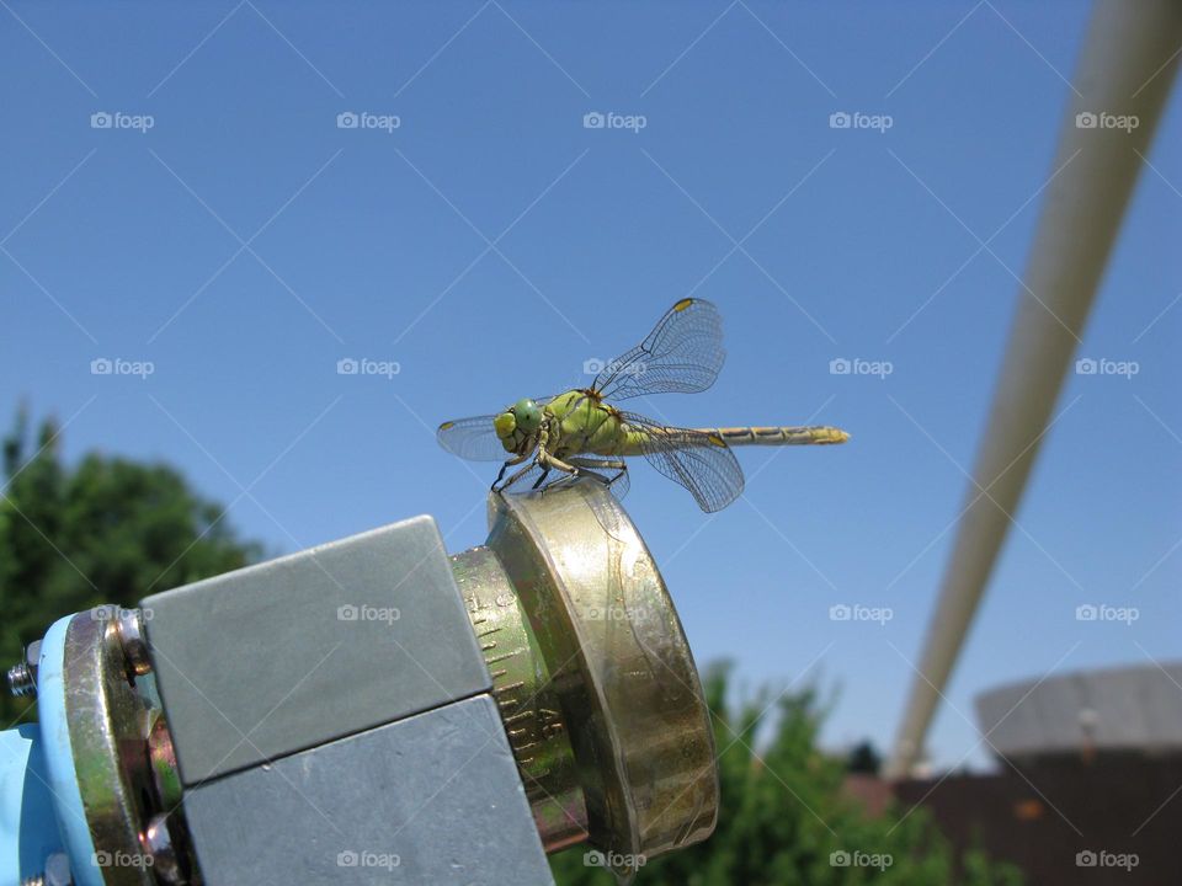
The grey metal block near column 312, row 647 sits 21.6cm from the camera.
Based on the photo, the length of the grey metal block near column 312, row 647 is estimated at 4.2cm.
